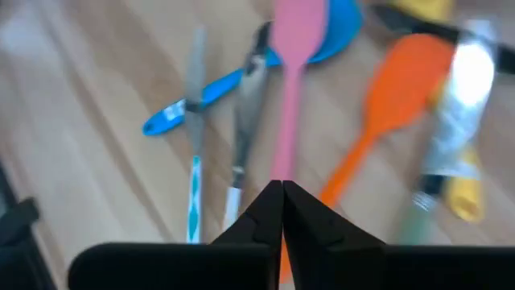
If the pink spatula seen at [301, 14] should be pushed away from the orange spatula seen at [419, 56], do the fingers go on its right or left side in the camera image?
right
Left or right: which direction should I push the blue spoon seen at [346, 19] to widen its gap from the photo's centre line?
right
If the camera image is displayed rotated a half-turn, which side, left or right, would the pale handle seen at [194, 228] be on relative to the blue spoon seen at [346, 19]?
right
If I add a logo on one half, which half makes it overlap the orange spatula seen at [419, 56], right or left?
right
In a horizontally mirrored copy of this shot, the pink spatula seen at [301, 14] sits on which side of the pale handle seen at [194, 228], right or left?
left
